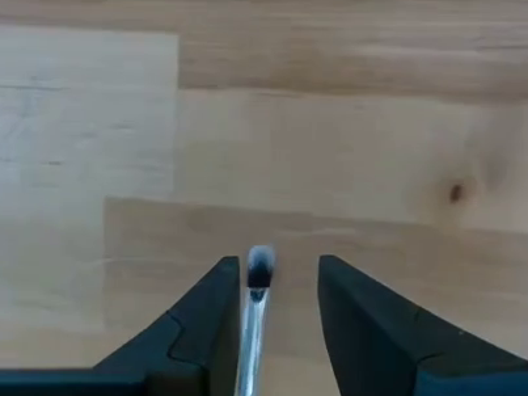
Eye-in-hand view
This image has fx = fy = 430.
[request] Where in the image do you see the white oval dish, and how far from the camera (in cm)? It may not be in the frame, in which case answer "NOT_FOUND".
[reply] NOT_FOUND
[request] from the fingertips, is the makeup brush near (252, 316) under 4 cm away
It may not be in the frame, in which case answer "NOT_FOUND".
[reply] Yes.
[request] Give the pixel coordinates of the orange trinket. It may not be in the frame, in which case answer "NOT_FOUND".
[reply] NOT_FOUND
